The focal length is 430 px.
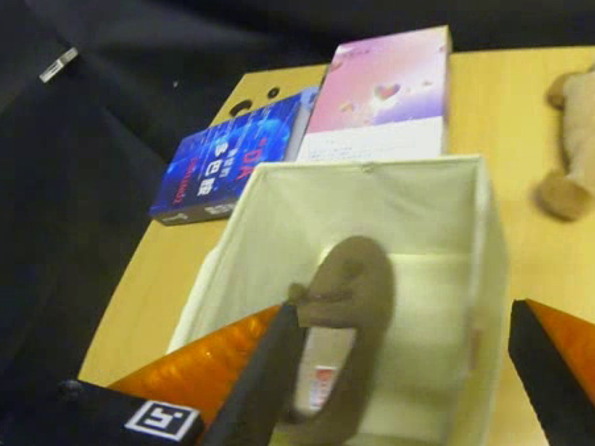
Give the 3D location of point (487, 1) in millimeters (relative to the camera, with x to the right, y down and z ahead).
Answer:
(274, -378, 521)

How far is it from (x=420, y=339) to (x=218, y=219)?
361 mm

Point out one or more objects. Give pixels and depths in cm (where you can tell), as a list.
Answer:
- blue book [230,160]: 59.4 cm
- cream fabric storage box [474,272]
- pink box [384,94]: 45.6 cm

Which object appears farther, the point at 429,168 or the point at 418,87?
the point at 418,87

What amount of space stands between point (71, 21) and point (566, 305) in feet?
3.629

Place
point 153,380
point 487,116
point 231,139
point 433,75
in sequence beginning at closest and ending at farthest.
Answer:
point 153,380, point 433,75, point 487,116, point 231,139

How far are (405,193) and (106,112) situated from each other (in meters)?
0.927

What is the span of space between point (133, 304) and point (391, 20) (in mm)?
659

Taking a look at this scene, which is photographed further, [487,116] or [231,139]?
[231,139]

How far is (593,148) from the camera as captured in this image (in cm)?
33.2

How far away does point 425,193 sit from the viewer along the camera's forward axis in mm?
319

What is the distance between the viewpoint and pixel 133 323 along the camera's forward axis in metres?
0.590

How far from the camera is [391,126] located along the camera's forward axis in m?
0.423

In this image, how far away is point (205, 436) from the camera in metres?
0.085

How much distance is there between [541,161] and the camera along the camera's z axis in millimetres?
423

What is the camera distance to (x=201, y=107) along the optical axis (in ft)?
3.404

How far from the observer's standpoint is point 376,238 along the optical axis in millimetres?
408

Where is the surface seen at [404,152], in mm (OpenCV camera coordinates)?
(100, -76, 394)
